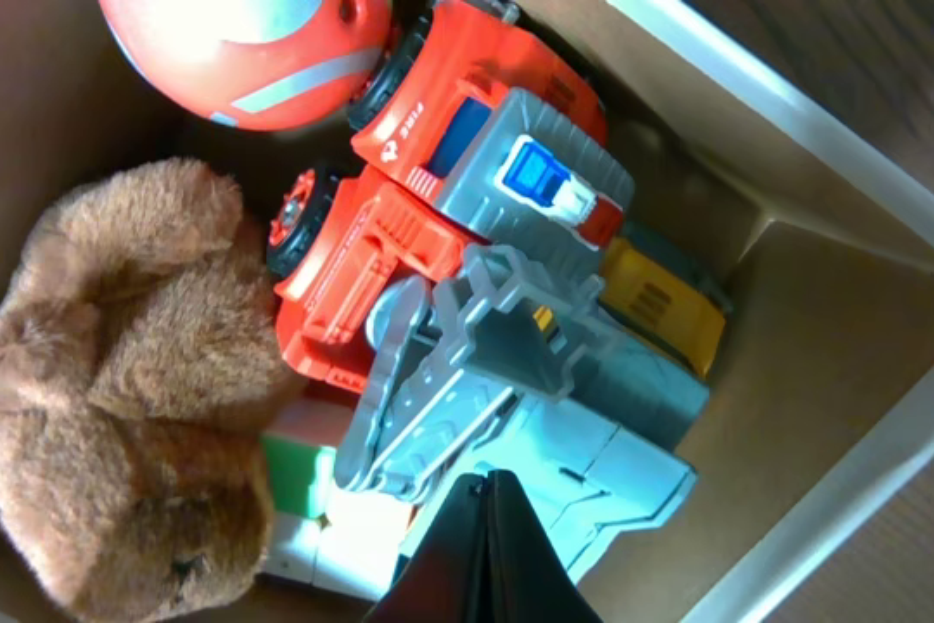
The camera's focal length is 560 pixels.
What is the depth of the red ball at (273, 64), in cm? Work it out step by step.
Actual span: about 4.7 cm
Edges: (134, 64), (376, 64)
Span in the image = 376 - 134 = 242 px
Depth = focal length * actual span / span in the image = 560 * 4.7 / 242 = 10.9 cm
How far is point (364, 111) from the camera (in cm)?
12.6
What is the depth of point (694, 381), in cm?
12.9
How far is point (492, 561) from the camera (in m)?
0.066
